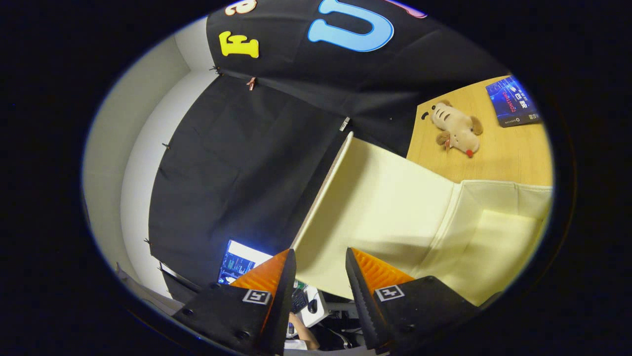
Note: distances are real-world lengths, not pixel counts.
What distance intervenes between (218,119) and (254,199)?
68.2 centimetres

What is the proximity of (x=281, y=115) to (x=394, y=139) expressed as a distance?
73.0cm

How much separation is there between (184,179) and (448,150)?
4.529ft

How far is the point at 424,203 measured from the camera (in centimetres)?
17.3

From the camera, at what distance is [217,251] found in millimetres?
799

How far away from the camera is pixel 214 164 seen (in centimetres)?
83.8

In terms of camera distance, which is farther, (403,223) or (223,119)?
(223,119)

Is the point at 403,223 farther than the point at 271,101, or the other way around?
the point at 271,101

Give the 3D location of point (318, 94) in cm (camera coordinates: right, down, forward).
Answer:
(-1.6, -66.1, 89.2)

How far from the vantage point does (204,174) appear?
82.5cm

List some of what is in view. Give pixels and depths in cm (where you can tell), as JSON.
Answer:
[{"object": "box", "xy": [498, 232]}, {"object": "book", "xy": [513, 101]}, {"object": "screen", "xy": [239, 262], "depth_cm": 60.4}, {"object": "counter", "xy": [498, 158]}]

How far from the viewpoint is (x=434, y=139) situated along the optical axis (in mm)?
457

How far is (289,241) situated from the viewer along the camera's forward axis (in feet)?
2.843

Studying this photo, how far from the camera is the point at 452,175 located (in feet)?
1.135

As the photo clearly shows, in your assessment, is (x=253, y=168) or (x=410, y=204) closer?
(x=410, y=204)

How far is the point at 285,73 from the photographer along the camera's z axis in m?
0.778

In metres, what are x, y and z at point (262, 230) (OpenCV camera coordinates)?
(-0.334, 0.302, 0.852)

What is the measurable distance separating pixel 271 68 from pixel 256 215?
106.2 centimetres
